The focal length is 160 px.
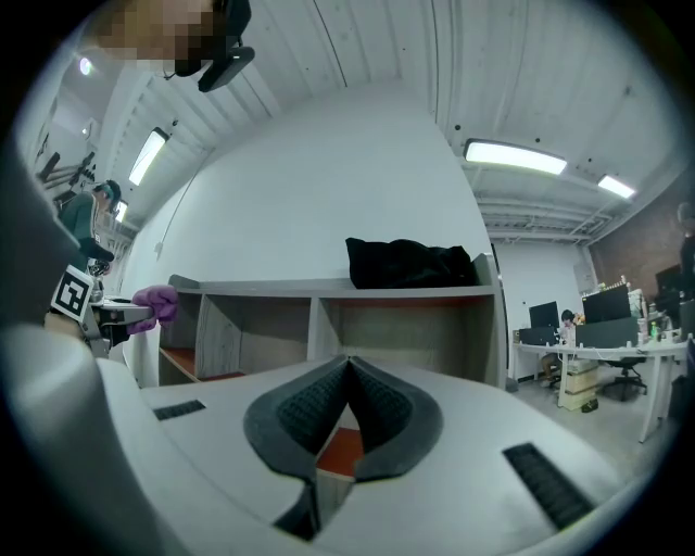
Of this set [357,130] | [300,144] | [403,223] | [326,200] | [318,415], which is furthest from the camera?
[300,144]

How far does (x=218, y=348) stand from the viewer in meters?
0.340

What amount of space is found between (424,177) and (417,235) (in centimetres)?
20.5

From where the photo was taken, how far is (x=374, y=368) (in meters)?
0.084

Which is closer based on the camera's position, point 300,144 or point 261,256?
point 261,256

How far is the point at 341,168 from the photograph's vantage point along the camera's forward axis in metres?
0.517

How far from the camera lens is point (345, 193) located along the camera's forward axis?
47.2 cm

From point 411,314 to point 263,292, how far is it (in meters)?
0.288

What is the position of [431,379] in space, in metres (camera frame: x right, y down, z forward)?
(0.041, 0.052, 0.066)

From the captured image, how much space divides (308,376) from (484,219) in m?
3.376

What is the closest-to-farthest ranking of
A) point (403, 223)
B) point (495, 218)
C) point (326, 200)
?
point (403, 223), point (326, 200), point (495, 218)

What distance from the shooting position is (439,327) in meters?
0.296

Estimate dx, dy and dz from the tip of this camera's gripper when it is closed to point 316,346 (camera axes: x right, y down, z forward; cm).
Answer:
(-3.7, 5.2, 11.4)

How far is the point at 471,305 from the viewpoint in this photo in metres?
0.241

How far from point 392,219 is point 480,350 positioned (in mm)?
340

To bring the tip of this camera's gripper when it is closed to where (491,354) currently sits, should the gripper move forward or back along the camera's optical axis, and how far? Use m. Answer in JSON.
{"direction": "forward", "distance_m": 0.062}

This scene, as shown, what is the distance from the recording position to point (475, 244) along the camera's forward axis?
0.324 meters

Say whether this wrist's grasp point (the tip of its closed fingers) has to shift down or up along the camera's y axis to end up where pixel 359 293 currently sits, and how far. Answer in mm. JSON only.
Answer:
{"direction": "up", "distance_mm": 25}

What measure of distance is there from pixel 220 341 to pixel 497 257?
384.8 cm

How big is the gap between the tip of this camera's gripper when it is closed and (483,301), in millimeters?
229

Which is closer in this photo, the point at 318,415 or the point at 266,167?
the point at 318,415

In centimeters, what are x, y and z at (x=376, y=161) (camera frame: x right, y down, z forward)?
(9.8, -38.0, 48.6)

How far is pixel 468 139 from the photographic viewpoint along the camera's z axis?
2.968 feet

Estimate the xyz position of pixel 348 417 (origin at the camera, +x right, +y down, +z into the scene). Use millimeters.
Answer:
(1, 303, 278)

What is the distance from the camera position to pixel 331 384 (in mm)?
82

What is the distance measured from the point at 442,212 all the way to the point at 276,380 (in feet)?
1.515

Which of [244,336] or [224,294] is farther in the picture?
[244,336]
